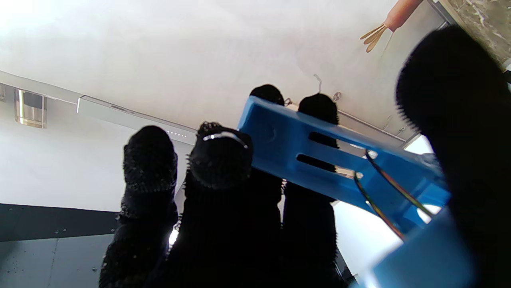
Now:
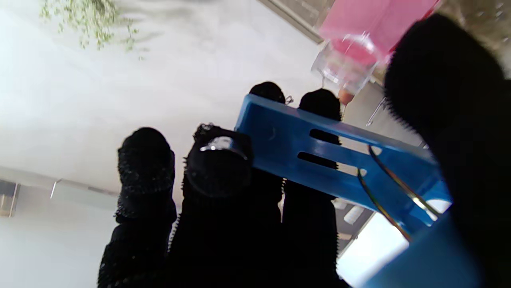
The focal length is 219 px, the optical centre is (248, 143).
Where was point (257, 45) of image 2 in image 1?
out of view
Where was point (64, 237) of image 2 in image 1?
[94, 150]
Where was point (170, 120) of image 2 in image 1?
[191, 36]
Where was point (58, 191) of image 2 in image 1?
[83, 107]
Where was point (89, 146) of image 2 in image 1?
[108, 60]
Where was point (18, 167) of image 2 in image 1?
[41, 79]
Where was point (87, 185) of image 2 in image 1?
[110, 102]
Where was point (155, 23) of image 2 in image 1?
out of view
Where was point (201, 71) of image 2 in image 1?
out of view
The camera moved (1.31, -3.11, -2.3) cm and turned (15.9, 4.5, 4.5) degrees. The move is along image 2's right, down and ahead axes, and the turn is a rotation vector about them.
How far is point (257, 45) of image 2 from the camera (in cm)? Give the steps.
Same point in image 1: out of view, so can't triangulate
Estimated depth ≈ 57.7 cm
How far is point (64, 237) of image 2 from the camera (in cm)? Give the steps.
Same point in image 1: (94, 150)
Lens distortion: small
Corrected for the turn = (94, 150) rotated by (-15.9, -4.5, -4.5) degrees = (60, 230)
Parallax in y = 230 − 237 = -7 px, too small to triangulate
Estimated depth ≈ 62.9 cm
